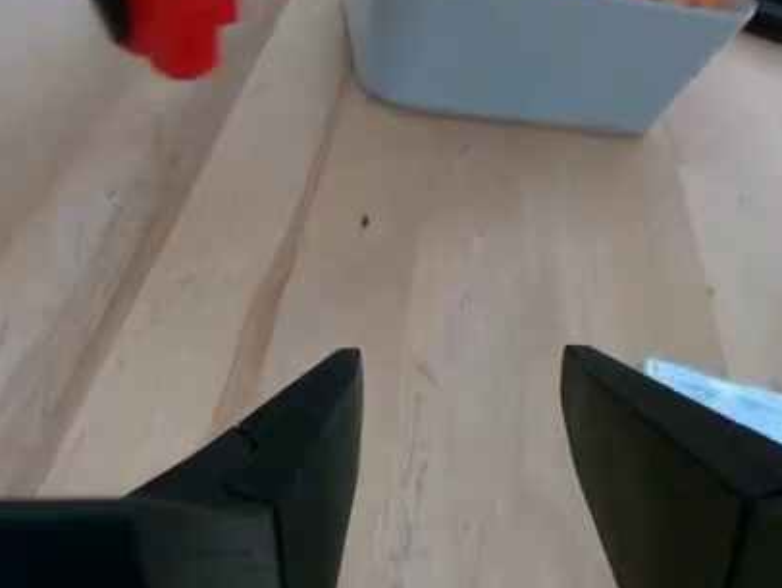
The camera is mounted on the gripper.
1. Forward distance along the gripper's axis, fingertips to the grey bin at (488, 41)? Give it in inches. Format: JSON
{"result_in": 8.2}
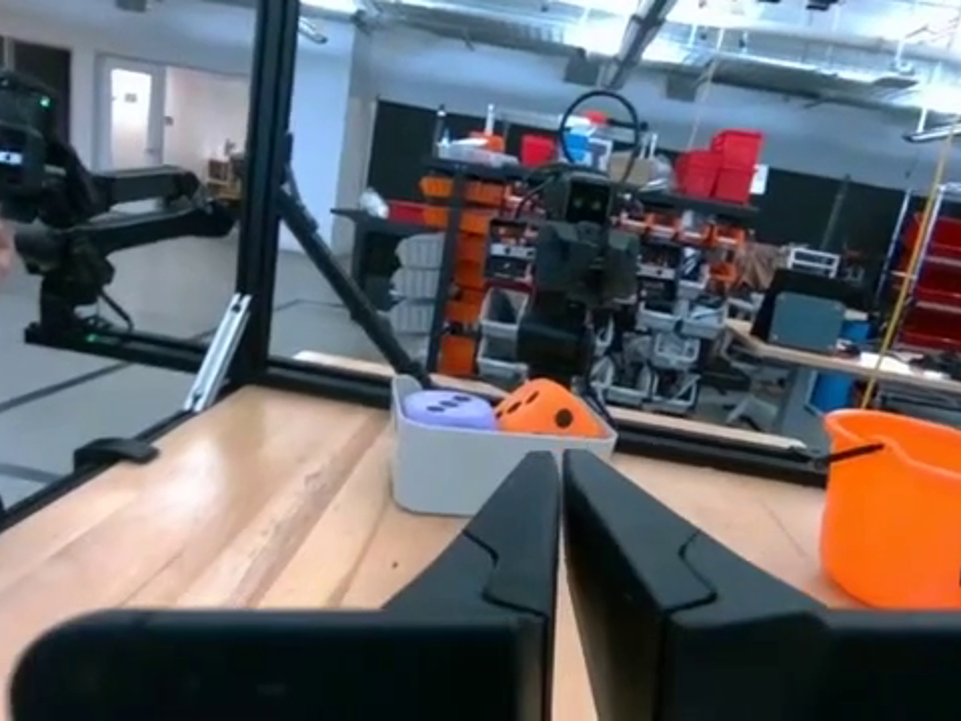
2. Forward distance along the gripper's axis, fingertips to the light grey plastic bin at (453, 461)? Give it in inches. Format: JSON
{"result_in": 14.7}
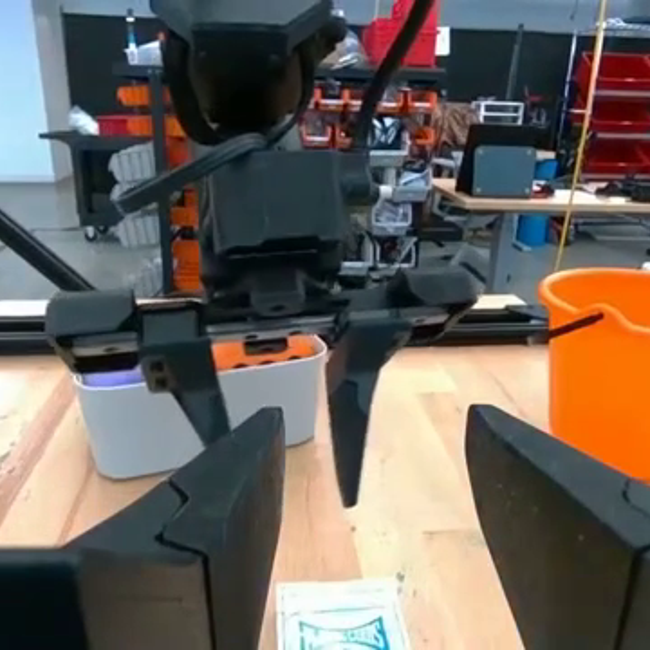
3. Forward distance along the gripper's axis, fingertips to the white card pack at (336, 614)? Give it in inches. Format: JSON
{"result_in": 6.0}
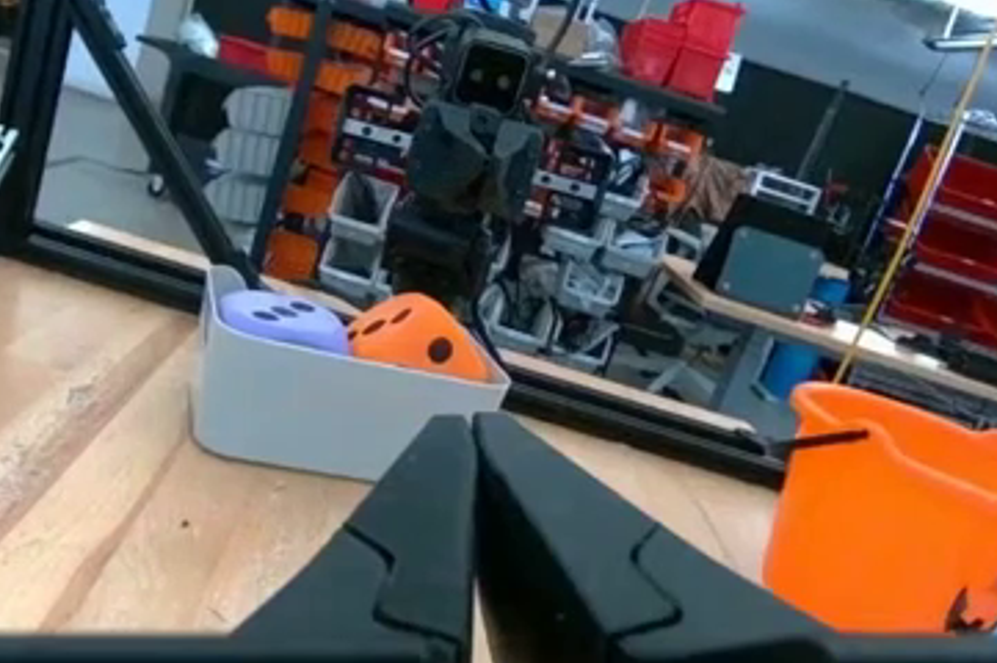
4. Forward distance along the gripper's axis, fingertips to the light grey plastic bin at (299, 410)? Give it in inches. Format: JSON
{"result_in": 14.9}
